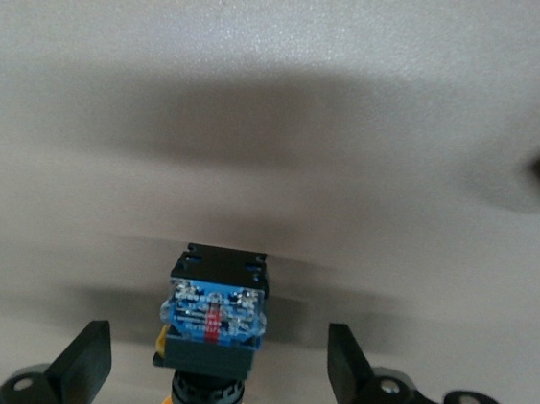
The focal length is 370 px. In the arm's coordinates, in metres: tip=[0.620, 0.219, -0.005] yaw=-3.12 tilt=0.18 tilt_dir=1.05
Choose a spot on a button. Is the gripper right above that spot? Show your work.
Button: at (215, 334)
Spot straight below the gripper: (222, 331)
Offset right in the image: about 0.003 m
Offset up in the image: about 0.021 m
Image right, in the arm's axes = (cos(yaw), sin(yaw)) = (cos(-3.12), sin(-3.12)) = (-1.000, -0.022)
Image up, in the arm's axes = (-sin(yaw), cos(yaw)) = (0.022, -1.000)
Move = offset right * image right + offset up * image up = 0.003 * (-1.000, -0.022) + 0.021 * (0.022, -1.000) = (-0.003, -0.021) m
Target = tip + move = (0.620, 0.219) + (-0.003, -0.021) = (0.617, 0.198) m
Distance to move = sqrt((-0.003)^2 + (-0.021)^2) = 0.021 m
Lined up (within 0.02 m)? 0.021 >= 0.02, so no
